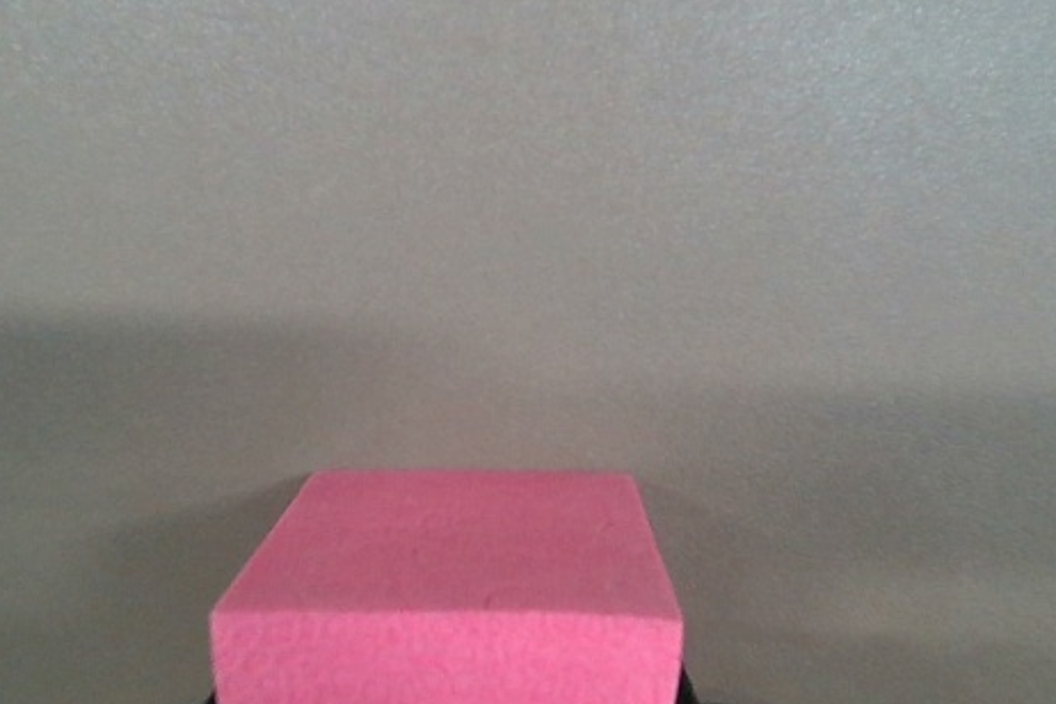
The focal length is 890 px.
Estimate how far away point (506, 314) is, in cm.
16.5
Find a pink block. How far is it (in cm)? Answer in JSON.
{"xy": [451, 645], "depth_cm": 10.8}
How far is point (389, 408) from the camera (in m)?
0.17
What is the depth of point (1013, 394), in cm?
16.7
